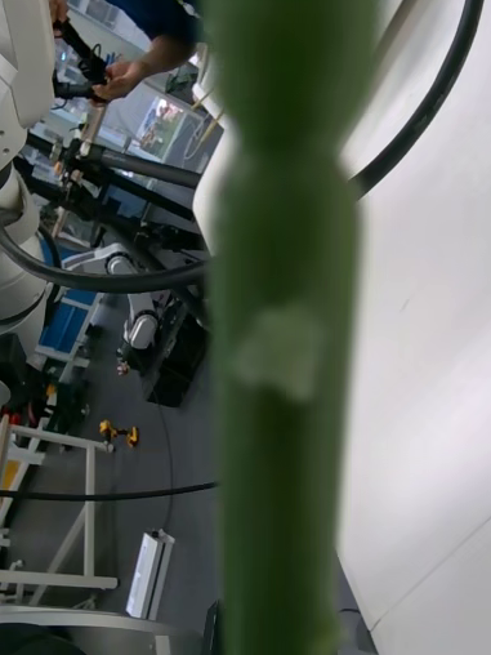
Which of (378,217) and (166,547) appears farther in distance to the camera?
(166,547)

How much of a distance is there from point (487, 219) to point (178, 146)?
4.680 m

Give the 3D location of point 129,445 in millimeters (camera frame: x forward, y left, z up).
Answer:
(3265, 752, -768)

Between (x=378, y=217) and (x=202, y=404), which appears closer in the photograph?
(x=378, y=217)

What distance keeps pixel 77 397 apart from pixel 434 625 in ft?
16.331

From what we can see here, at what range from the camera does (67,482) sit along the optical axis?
148.53 inches

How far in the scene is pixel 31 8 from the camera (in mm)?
231

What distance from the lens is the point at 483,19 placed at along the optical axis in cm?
45.2

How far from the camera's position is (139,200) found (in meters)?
1.406

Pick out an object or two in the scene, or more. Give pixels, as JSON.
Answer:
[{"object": "green stem", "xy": [286, 374]}]

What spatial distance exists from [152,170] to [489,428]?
1.136 meters

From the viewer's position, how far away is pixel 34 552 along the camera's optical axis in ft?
13.148

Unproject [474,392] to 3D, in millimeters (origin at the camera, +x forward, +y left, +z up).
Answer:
(336, -156, -44)

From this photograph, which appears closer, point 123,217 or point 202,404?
point 123,217

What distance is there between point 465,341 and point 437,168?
170 mm

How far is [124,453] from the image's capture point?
10.822ft

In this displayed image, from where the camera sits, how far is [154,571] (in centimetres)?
226.5

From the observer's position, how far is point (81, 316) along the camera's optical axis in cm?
495.8
